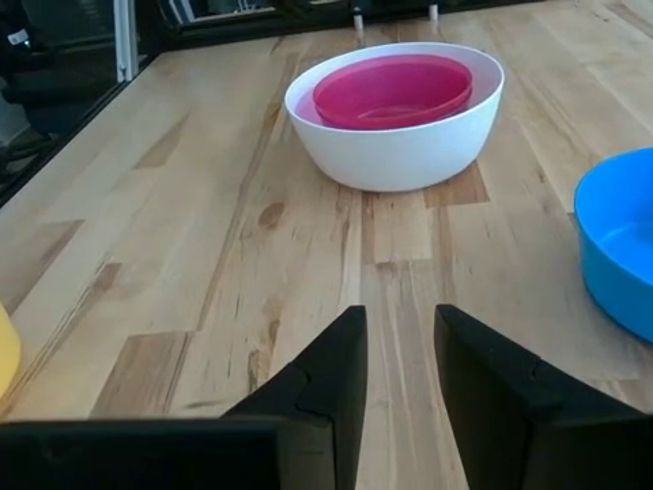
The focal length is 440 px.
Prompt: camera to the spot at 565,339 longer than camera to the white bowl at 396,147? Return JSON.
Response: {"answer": false}

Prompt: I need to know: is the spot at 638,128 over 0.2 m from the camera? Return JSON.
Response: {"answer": true}

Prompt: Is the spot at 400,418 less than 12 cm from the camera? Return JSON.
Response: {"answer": false}

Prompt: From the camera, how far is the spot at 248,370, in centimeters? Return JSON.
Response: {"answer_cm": 23.1}

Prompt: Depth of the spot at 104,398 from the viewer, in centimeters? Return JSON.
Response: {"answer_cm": 23.5}

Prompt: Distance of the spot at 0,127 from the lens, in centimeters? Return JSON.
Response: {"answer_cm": 223.8}

